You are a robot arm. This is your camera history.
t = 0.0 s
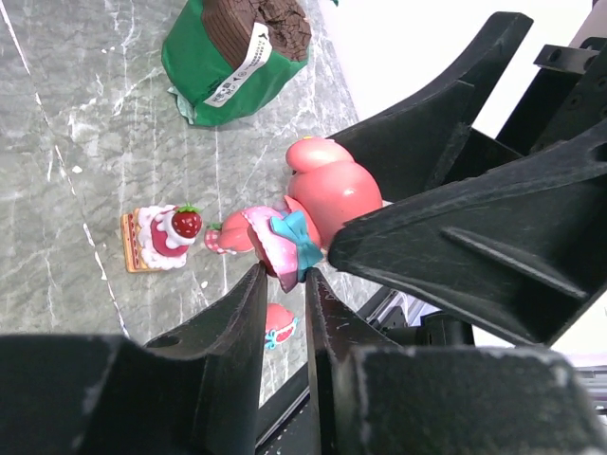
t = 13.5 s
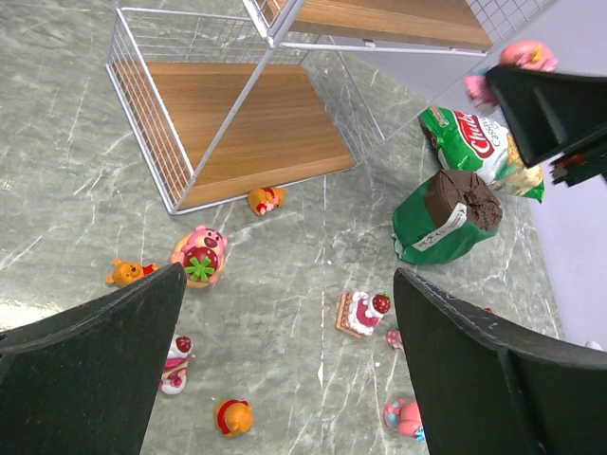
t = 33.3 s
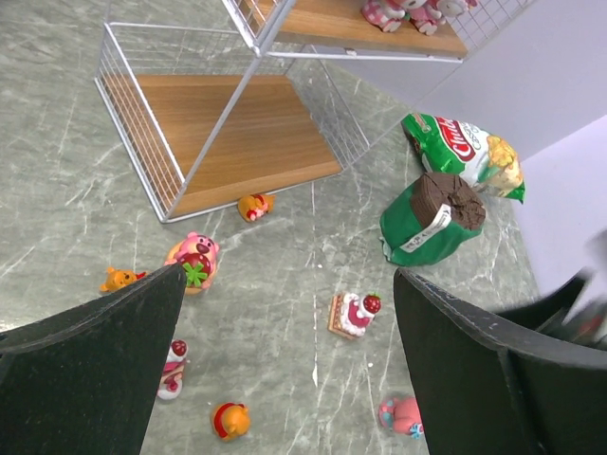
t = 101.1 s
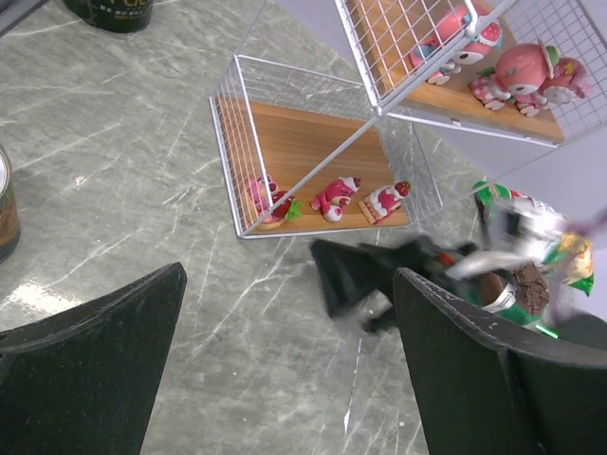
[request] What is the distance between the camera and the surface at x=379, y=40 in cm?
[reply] 26.2 centimetres from the camera.
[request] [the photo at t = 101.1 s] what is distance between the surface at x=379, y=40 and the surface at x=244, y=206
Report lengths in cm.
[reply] Roughly 24.2 centimetres.
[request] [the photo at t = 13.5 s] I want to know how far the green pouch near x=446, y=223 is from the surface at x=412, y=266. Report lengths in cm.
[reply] I'd say 10.7 centimetres.
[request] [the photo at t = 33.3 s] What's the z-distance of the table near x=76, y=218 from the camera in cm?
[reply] It's roughly 35.8 centimetres from the lens.
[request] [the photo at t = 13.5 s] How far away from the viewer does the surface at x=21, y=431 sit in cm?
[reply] I'd estimate 6.7 centimetres.
